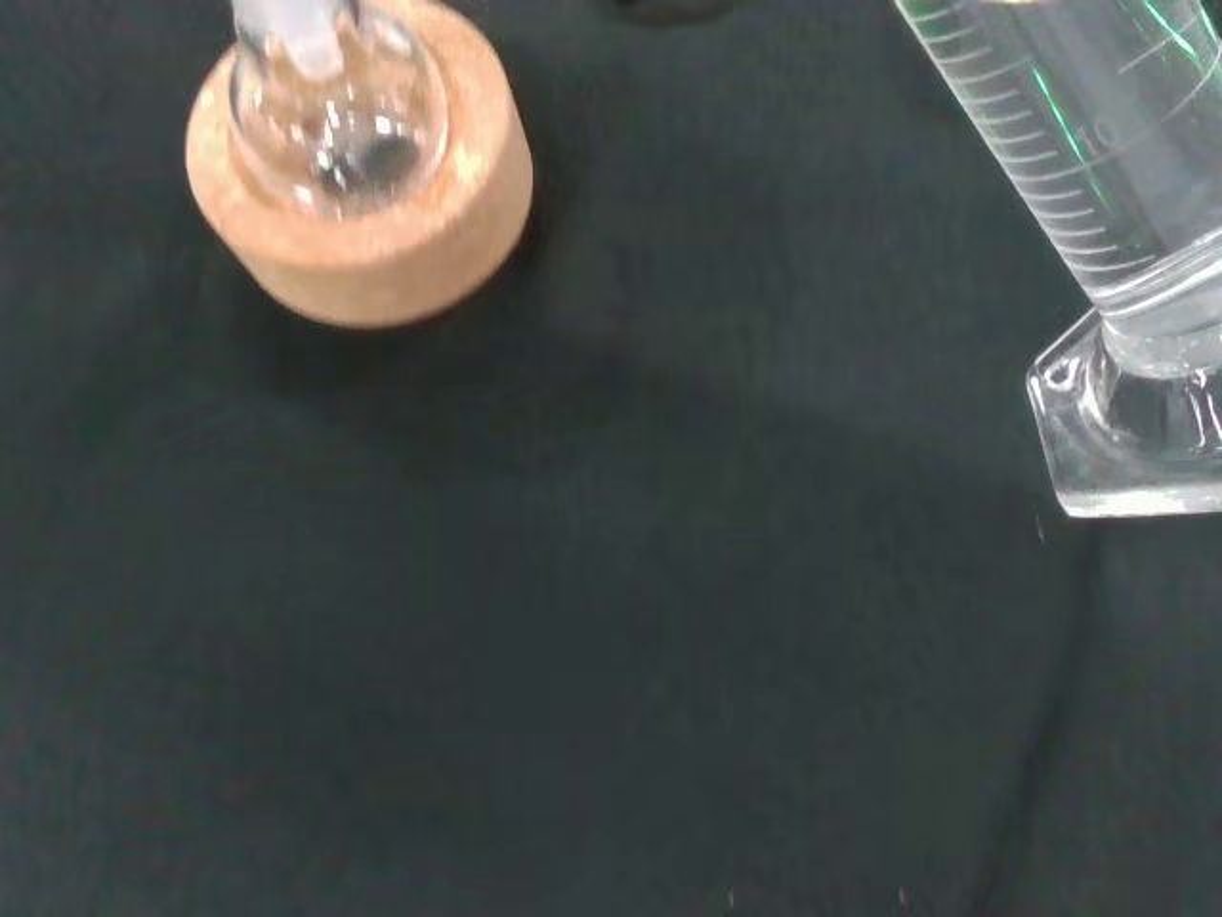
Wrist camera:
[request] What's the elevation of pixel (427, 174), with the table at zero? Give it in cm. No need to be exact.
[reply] 3 centimetres.
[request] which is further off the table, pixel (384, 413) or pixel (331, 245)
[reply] Pixel (331, 245).
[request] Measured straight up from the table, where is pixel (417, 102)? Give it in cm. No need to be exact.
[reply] 4 centimetres.
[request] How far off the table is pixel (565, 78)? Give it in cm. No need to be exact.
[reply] 0 centimetres.
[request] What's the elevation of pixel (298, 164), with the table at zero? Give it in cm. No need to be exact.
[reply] 4 centimetres.
